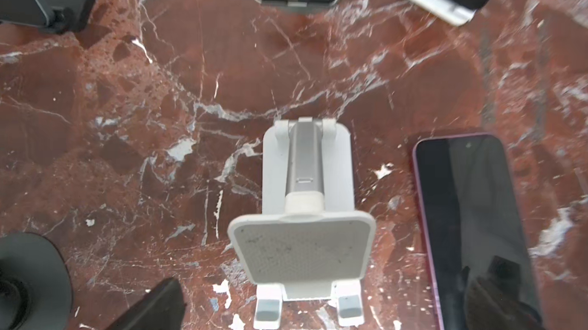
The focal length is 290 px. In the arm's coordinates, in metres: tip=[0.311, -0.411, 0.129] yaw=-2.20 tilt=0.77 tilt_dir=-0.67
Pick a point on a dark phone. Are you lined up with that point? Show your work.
Dark phone: at (471, 221)
Where the gripper would land if it went straight down: (316, 272)
Gap right in the image ≈ 0.113 m
Gap up in the image ≈ 0.025 m
Image right, in the arm's axes = (cos(yaw), sin(yaw)) = (cos(-2.20), sin(-2.20)) = (-0.589, -0.808)
Image up, in the arm's axes = (-sin(yaw), cos(yaw)) = (0.808, -0.589)
Move = gap right × image right + gap up × image up = 0.113 × (-0.589, -0.808) + 0.025 × (0.808, -0.589) = (-0.046, -0.106) m
Goal = tip + move = (0.311, -0.411) + (-0.046, -0.106) = (0.265, -0.517) m
Distance to move = √((-0.046)² + (-0.106)²) = 0.116 m
Lined up (within 0.02 m)? 0.116 ≥ 0.02, so no
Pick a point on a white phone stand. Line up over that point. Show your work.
White phone stand: at (301, 246)
Where the gripper would land if it went straight down: (316, 272)
Gap right in the image ≈ -0.007 m
Gap up in the image ≈ 0.013 m
Image right, in the arm's axes = (cos(yaw), sin(yaw)) = (cos(-2.20), sin(-2.20)) = (-0.589, -0.808)
Image up, in the arm's axes = (-sin(yaw), cos(yaw)) = (0.808, -0.589)
Move = gap right × image right + gap up × image up = -0.007 × (-0.589, -0.808) + 0.013 × (0.808, -0.589) = (0.015, -0.002) m
Goal = tip + move = (0.311, -0.411) + (0.015, -0.002) = (0.326, -0.413) m
Distance to move = √(0.015² + (-0.002)²) = 0.015 m
Already lined up (within 0.02 m)? 0.015 < 0.02, so yes
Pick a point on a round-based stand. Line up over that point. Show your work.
Round-based stand: at (25, 255)
Where the gripper would land if it went straight down: (316, 272)
Gap right in the image ≈ -0.203 m
Gap up in the image ≈ 0.005 m
Image right, in the arm's axes = (cos(yaw), sin(yaw)) = (cos(-2.20), sin(-2.20)) = (-0.589, -0.808)
Image up, in the arm's axes = (-sin(yaw), cos(yaw)) = (0.808, -0.589)
Move = gap right × image right + gap up × image up = -0.203 × (-0.589, -0.808) + 0.005 × (0.808, -0.589) = (0.124, 0.161) m
Goal = tip + move = (0.311, -0.411) + (0.124, 0.161) = (0.435, -0.250) m
Distance to move = √(0.124² + 0.161²) = 0.203 m
Already lined up (within 0.02 m)? 0.203 ≥ 0.02, so no
